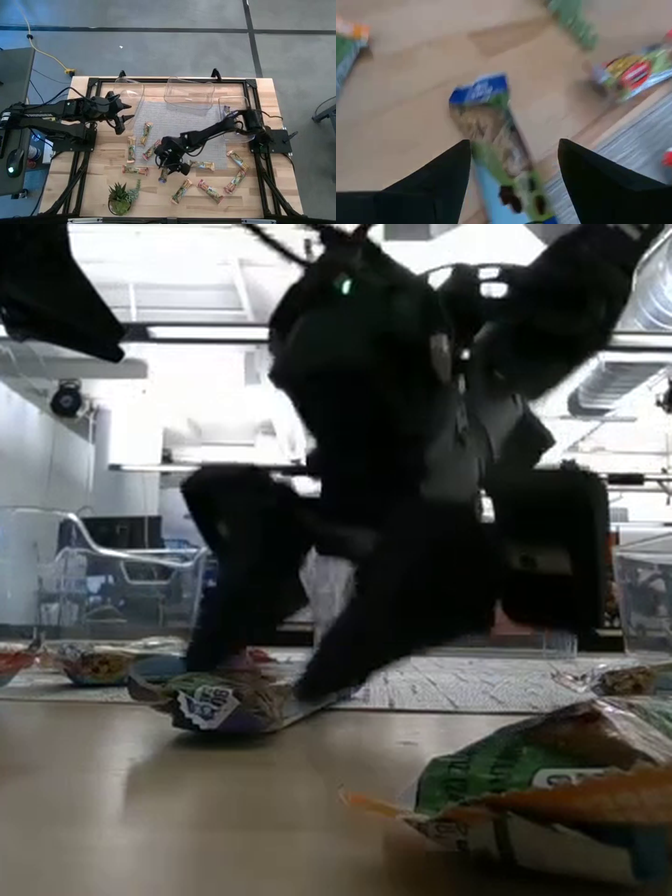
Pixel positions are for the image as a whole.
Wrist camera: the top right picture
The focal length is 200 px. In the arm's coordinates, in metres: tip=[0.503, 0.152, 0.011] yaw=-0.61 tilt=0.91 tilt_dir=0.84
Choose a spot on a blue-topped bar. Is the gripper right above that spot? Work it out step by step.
Blue-topped bar: at (492, 134)
Spot straight below the gripper: (510, 155)
Gap right in the image ≈ -0.012 m
Gap up in the image ≈ 0.011 m
Image right, in the arm's axes = (cos(yaw), sin(yaw)) = (cos(-0.61), sin(-0.61)) = (0.820, -0.573)
Image up, in the arm's axes = (-sin(yaw), cos(yaw)) = (0.573, 0.820)
Move = gap right × image right + gap up × image up = -0.012 × (0.820, -0.573) + 0.011 × (0.573, 0.820) = (-0.004, 0.016) m
Goal = tip + move = (0.503, 0.152) + (-0.004, 0.016) = (0.499, 0.168) m
Distance to move = √((-0.004)² + 0.016²) = 0.016 m
Lined up (within 0.02 m)? 0.016 < 0.02, so yes
